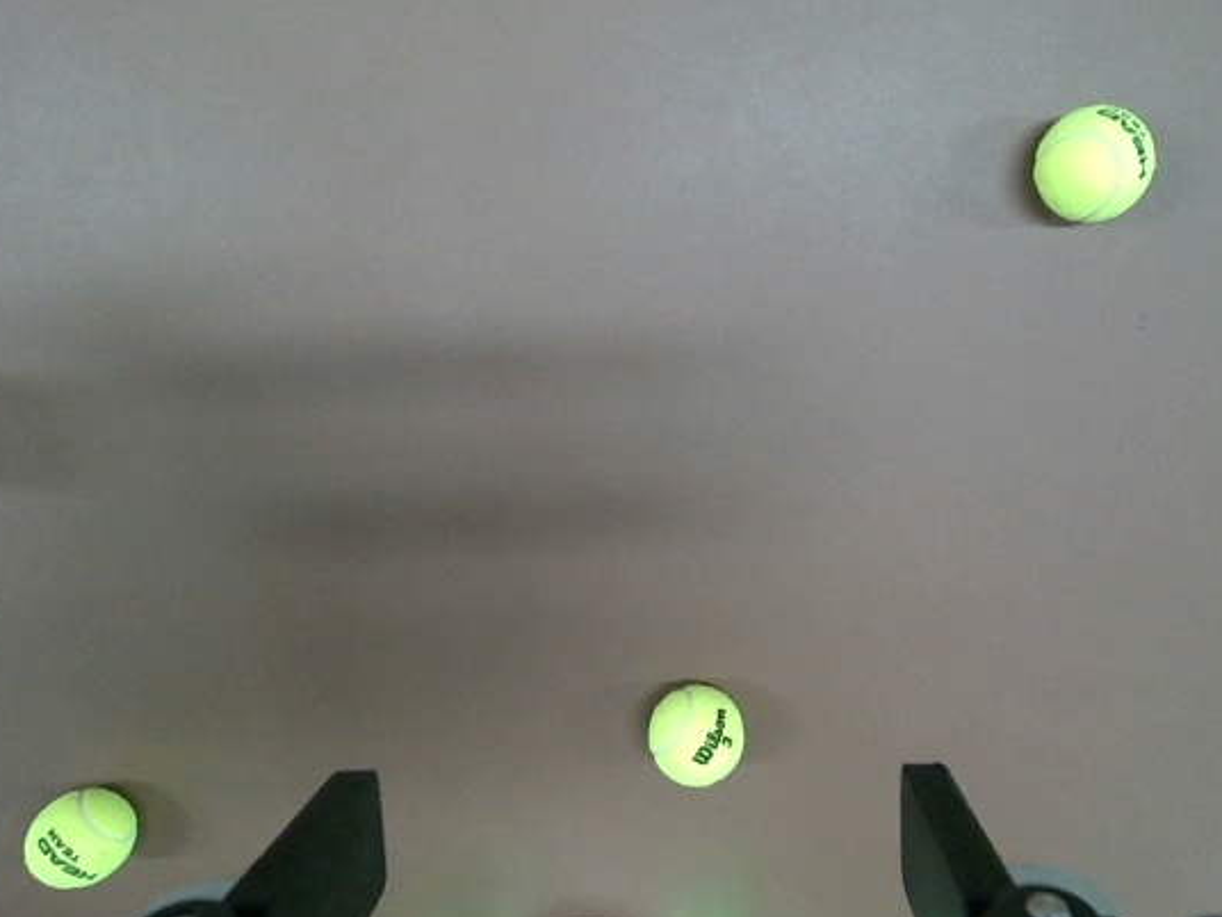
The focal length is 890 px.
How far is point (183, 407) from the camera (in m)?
0.598
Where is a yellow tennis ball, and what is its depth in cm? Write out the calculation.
Position in the image: (1097, 151)
Endpoints: (1064, 117), (1126, 210)
Size in pixels = √((1126 − 1064)² + (210 − 117)²) = 112 px
True size ≈ 6.6 cm
Depth = focal length × true size ÷ size in pixels = 890 × 6.6 ÷ 112 = 52.4 cm
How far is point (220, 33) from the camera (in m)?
0.537
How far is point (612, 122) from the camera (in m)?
0.551
